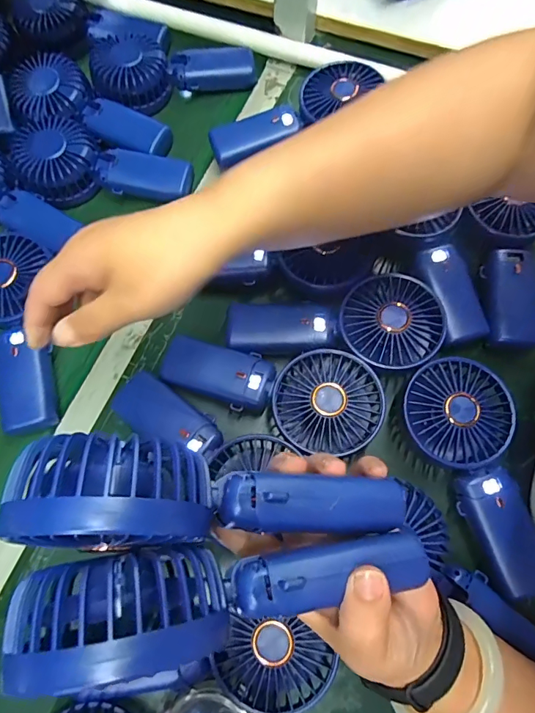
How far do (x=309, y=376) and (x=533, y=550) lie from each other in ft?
0.70

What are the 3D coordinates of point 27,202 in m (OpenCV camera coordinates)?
(-0.239, -0.152, 0.434)

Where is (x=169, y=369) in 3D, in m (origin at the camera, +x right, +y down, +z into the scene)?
(-0.082, 0.012, 0.360)

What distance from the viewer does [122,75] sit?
1.561 feet

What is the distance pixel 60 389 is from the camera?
382 mm

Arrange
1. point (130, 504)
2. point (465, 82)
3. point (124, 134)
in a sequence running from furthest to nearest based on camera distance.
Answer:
point (124, 134) → point (465, 82) → point (130, 504)

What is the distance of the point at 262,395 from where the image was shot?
355mm

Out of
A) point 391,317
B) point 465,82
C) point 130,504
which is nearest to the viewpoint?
point 130,504

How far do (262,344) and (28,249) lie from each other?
23.3 centimetres

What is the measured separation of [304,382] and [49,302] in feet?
0.70

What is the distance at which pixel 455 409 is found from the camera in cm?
33.8

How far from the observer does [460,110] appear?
0.25 meters

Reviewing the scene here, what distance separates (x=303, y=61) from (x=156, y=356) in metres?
0.38

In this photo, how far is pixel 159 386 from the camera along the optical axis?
0.36 metres

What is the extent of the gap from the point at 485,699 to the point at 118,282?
30.4 cm

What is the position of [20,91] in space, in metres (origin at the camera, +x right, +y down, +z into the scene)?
(-0.263, -0.280, 0.470)

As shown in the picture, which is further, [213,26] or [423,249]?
[213,26]

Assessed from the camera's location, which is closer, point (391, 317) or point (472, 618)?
point (472, 618)

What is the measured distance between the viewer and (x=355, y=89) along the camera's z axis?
444 mm

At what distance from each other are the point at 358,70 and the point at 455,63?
0.23 metres

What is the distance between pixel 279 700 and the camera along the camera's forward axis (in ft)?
0.90

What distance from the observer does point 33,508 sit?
155 millimetres
